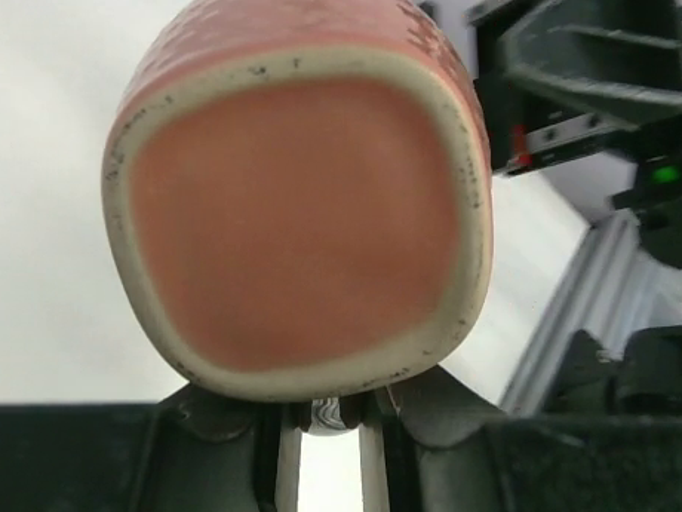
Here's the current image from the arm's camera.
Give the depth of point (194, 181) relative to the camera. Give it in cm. 7.0
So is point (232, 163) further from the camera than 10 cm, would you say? No.
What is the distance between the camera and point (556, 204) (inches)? 27.5
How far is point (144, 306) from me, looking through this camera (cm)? 7.6
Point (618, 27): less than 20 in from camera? Yes.
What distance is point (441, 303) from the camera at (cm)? 7.8
